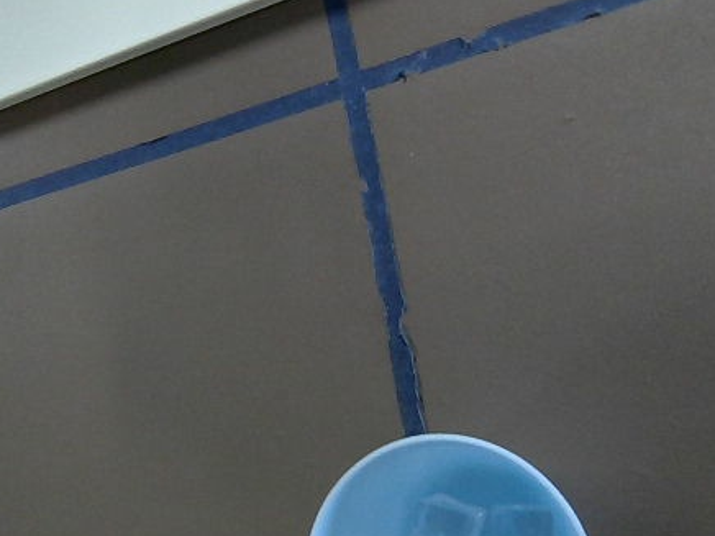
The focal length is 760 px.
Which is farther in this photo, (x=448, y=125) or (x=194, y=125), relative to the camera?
(x=194, y=125)

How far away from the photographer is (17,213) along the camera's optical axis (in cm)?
36.3

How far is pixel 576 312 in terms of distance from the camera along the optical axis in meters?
0.277

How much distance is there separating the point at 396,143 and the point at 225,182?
77mm

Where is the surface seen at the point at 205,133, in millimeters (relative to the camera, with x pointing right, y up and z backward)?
(-67, 60, -339)

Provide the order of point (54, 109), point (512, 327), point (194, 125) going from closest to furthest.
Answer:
point (512, 327)
point (194, 125)
point (54, 109)

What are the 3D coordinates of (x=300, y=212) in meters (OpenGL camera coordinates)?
(-0.024, 0.023, -0.318)

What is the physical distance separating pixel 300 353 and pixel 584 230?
119 mm

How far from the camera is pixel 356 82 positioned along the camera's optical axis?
0.321 meters

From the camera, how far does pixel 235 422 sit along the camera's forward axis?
0.309 metres

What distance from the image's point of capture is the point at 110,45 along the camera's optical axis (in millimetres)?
362

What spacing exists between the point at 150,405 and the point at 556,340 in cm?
17.2

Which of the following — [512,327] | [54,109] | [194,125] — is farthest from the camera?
[54,109]

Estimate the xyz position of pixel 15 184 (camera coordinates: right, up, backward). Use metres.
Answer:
(-0.166, 0.041, -0.367)

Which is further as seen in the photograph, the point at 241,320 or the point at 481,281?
the point at 241,320

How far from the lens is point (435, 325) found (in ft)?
0.956

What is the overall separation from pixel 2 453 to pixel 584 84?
0.973 feet

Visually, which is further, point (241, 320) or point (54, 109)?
point (54, 109)

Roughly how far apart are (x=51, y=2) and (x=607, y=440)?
1.074ft

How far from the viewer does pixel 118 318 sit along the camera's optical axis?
1.100ft

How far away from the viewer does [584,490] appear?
0.866 feet

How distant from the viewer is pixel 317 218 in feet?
1.033

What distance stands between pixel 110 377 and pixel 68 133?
12.0cm
